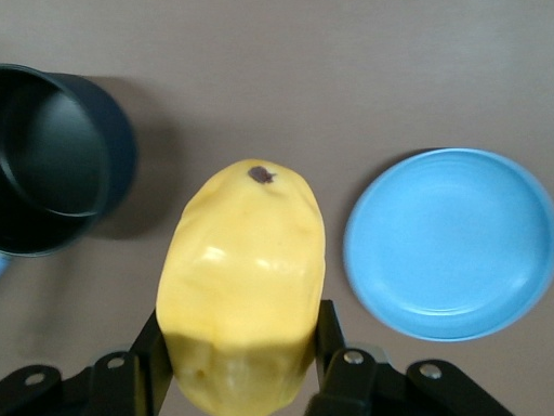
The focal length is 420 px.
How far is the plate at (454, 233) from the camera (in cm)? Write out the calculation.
Real span ≈ 19.6 cm
Edge pixels: (452, 148), (452, 340)
Span in the image = 340 − 148 = 192 px
Distance from the camera = focal length × real span ÷ span in the image = 420 × 19.6 ÷ 192 = 42.9 cm
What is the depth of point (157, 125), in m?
0.43
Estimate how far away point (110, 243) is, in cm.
46.1
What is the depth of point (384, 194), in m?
0.41
